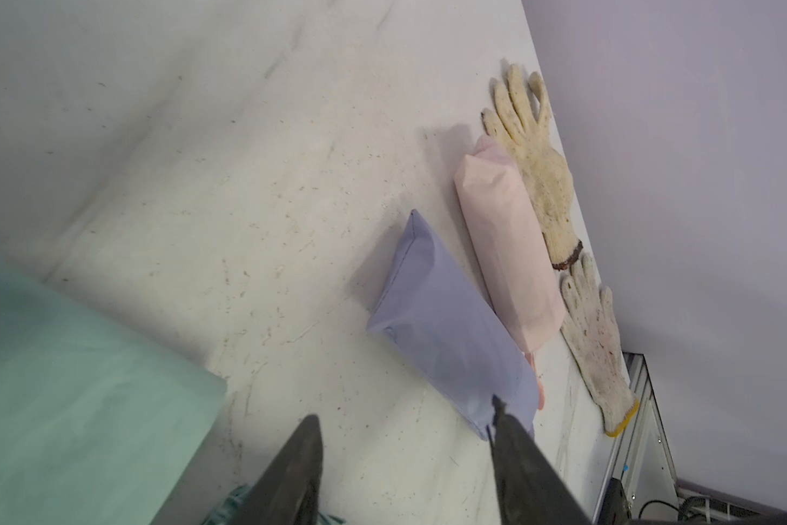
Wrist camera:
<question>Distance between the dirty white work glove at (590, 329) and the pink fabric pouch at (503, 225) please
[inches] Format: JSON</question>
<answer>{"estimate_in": 10.3}</answer>
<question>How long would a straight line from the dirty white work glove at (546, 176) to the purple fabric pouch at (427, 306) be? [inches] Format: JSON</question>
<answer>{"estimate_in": 10.1}</answer>
